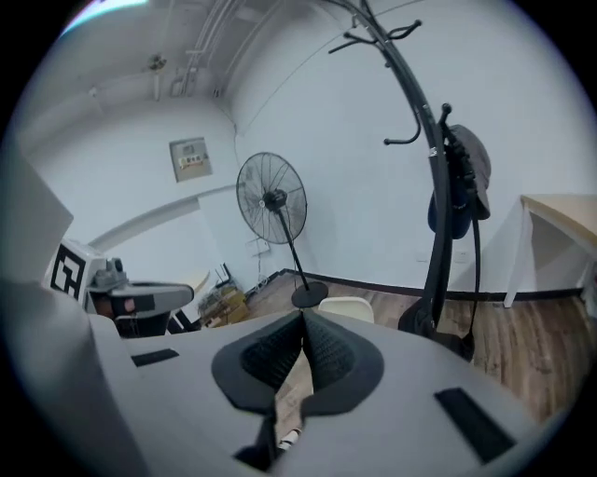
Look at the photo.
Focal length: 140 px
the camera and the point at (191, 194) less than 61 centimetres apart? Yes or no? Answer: No.
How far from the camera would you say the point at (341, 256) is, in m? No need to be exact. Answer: 1.44 metres.
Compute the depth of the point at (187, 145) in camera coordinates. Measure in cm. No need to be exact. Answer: 136 centimetres.
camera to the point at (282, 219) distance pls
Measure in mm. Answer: 1316 millimetres.
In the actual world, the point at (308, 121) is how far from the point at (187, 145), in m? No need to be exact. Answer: 1.59 metres.
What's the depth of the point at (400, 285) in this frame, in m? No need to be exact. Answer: 1.09 metres.
